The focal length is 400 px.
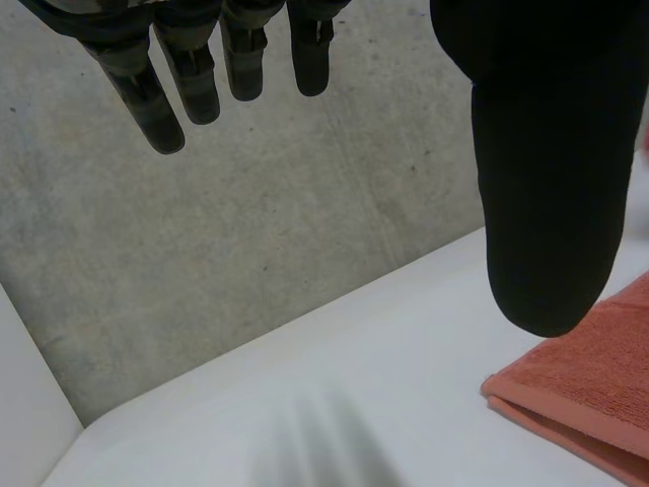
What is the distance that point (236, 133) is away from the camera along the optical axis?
64.1 centimetres

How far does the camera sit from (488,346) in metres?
0.351

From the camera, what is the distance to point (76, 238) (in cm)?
60.3

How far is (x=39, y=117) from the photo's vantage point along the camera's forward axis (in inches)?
22.93

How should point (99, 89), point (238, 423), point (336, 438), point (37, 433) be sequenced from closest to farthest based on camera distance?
point (336, 438), point (238, 423), point (37, 433), point (99, 89)

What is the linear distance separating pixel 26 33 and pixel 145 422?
1.889 ft

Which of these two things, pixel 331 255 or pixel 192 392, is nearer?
pixel 192 392

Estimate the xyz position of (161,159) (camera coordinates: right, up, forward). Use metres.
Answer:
(-0.256, 0.136, 0.621)

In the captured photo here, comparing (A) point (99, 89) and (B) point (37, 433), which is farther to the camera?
(A) point (99, 89)

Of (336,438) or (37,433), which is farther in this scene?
(37,433)

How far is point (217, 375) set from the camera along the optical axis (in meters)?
0.572

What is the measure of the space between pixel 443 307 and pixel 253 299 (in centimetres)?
32.7

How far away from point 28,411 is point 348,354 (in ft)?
1.395

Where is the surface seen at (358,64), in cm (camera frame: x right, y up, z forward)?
(5.6, 31.0, 67.4)

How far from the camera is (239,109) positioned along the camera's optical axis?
639 mm

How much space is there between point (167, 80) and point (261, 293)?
14.42 inches

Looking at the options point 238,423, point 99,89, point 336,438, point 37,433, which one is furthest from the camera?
point 99,89

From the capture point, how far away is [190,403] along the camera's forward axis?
0.517m

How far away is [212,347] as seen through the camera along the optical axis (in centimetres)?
65.7

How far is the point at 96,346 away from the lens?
24.40 inches

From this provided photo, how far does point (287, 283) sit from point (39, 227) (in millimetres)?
386

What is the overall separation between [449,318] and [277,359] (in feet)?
0.772

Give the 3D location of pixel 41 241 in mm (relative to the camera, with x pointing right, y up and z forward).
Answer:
(-428, 7, 593)
